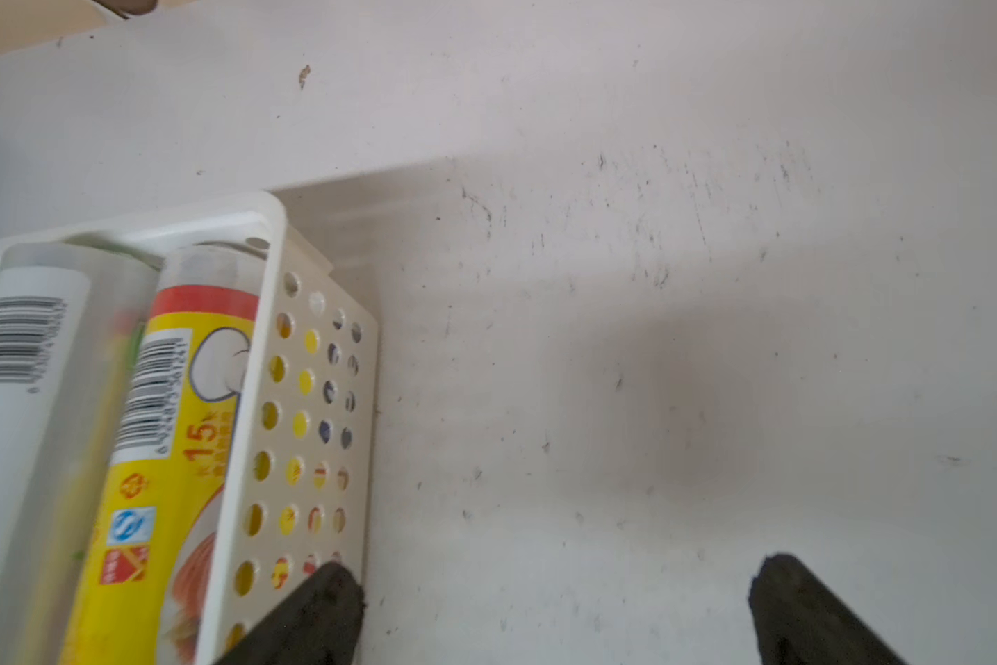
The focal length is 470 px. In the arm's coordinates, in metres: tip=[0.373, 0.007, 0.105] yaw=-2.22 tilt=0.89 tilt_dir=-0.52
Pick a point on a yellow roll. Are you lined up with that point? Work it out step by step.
Yellow roll: pixel (172, 466)
Where the gripper would land if lowered straight down: (582, 574)
Gap right in the picture ≈ -0.125 m
Gap up in the picture ≈ 0.029 m
Picture right, in the arm's axes = (cos(yaw), sin(yaw)) = (cos(-2.22), sin(-2.22)) = (-0.605, -0.797)
Picture up, in the arm's axes = (-sin(yaw), cos(yaw)) = (0.797, -0.605)
Move = gap right * picture right + gap up * picture up = -0.125 * (-0.605, -0.797) + 0.029 * (0.797, -0.605) = (0.099, 0.082) m
New position = tip + move = (0.373, 0.007) + (0.099, 0.082) = (0.472, 0.089) m
Length of the move = sqrt(0.099^2 + 0.082^2) = 0.129 m
Lined up (within 0.02 m)? 0.129 >= 0.02, so no
